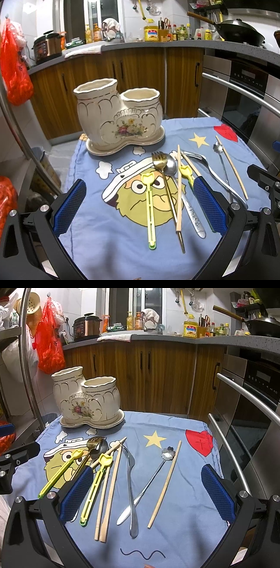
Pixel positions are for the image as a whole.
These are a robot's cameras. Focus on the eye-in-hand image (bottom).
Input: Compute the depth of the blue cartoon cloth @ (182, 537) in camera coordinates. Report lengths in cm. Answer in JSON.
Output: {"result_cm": 12.3}
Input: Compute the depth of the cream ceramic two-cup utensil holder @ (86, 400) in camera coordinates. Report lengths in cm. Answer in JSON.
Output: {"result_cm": 27.2}
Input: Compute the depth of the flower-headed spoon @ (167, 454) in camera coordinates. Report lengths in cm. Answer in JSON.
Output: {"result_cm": 25.5}
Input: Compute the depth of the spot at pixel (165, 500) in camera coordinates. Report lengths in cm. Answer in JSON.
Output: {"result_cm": 17.5}
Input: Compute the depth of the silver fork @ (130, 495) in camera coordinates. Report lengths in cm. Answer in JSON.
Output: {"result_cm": 18.6}
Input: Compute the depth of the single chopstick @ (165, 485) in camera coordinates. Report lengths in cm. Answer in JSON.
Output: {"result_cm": 19.7}
